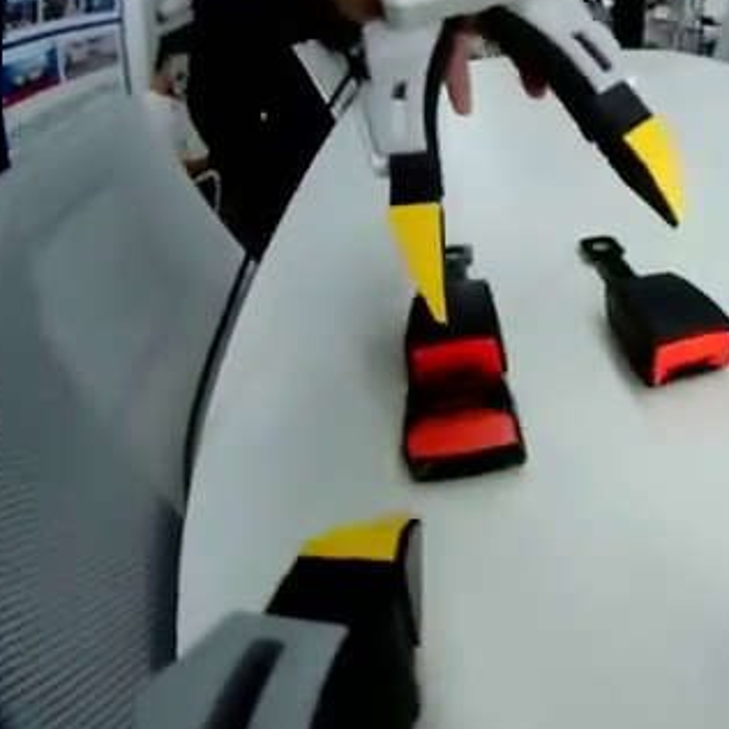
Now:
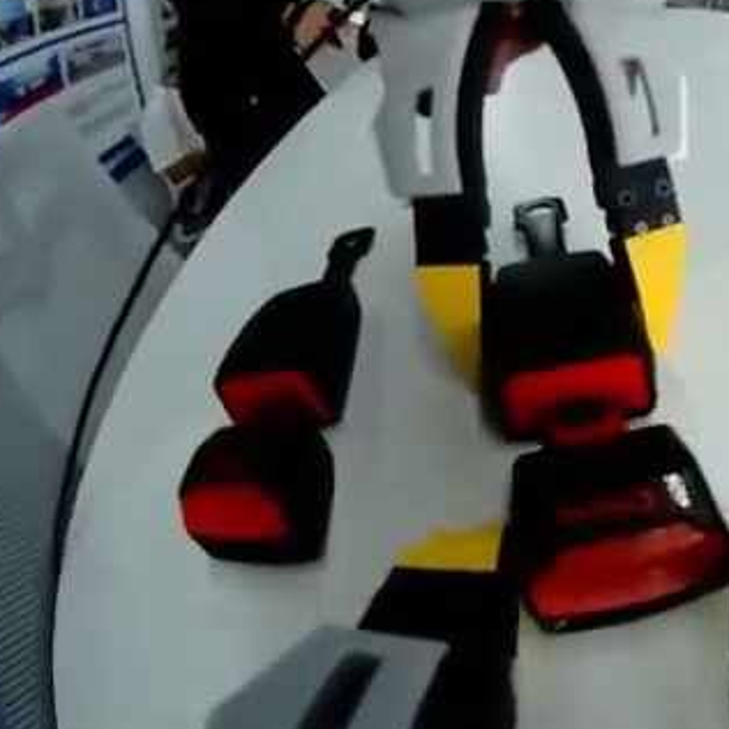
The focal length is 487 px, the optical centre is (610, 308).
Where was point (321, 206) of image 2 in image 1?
hidden
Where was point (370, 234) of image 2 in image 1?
[466, 248]
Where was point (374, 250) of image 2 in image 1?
[475, 261]
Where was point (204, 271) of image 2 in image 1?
[290, 271]
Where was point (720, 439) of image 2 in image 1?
out of view
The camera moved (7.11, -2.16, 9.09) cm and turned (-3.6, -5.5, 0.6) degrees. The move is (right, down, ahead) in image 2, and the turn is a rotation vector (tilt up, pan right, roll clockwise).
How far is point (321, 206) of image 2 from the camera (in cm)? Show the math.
Same point in image 1: hidden, so can't triangulate
Estimated depth ≈ 32.2 cm
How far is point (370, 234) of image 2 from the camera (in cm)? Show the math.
Same point in image 1: (466, 248)
Lens distortion: too large to triangulate
Estimated depth ≈ 26.9 cm
